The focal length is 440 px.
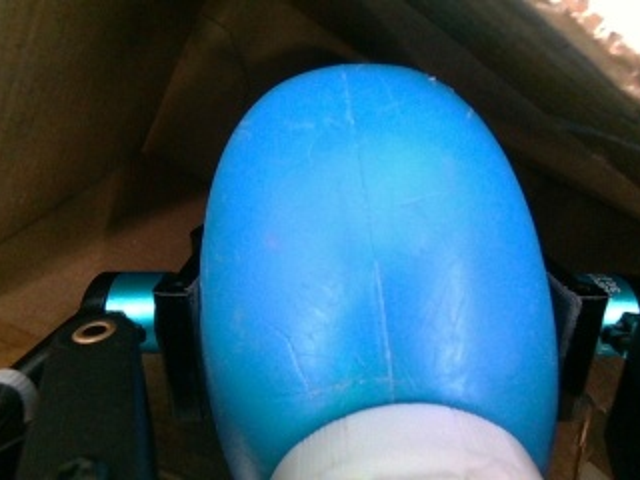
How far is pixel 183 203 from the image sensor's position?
7.19 inches

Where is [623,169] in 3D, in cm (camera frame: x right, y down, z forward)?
(6.0, -1.4, 8.5)

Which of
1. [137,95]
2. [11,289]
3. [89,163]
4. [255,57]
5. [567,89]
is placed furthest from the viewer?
[255,57]

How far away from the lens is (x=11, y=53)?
72 mm

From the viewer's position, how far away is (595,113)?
0.216 feet

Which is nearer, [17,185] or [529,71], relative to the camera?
[529,71]

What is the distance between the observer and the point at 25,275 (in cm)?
9.9

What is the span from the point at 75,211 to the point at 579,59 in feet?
0.43

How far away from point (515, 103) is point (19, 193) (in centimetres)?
10.8

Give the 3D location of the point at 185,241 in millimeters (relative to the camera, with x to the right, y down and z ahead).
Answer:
(-49, 0, 158)

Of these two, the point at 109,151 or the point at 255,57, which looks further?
the point at 255,57

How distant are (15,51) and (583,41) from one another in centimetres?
8.5

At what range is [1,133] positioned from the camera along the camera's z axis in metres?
0.08

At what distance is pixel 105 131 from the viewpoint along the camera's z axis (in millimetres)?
138

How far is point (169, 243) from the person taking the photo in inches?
5.92

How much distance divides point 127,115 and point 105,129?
2.1cm

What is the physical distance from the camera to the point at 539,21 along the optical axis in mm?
50

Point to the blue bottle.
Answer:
(369, 261)
